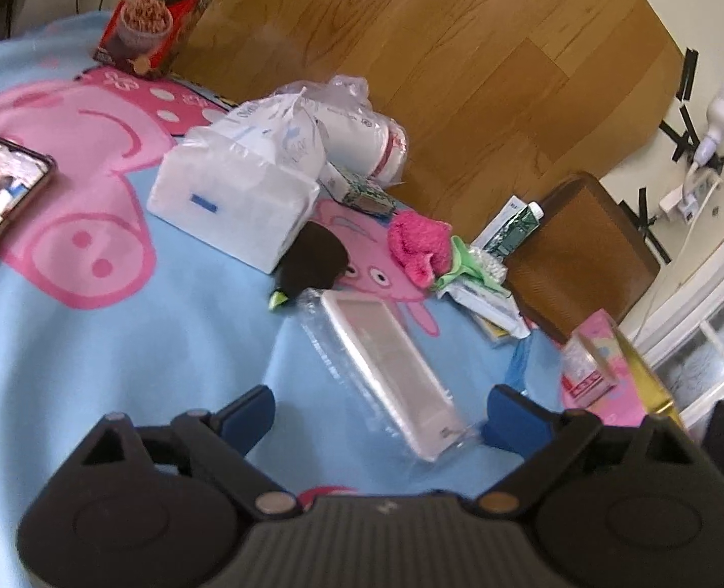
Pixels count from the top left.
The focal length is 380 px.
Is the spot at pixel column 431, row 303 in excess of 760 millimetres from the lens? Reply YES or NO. NO
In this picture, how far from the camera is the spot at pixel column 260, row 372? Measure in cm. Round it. 17 centimetres
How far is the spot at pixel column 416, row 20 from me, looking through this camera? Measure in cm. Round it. 40 centimetres
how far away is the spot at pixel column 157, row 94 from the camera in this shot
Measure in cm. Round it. 29 centimetres
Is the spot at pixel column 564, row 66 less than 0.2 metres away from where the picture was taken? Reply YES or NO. NO
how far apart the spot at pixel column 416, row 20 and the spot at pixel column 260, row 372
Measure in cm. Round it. 48 centimetres
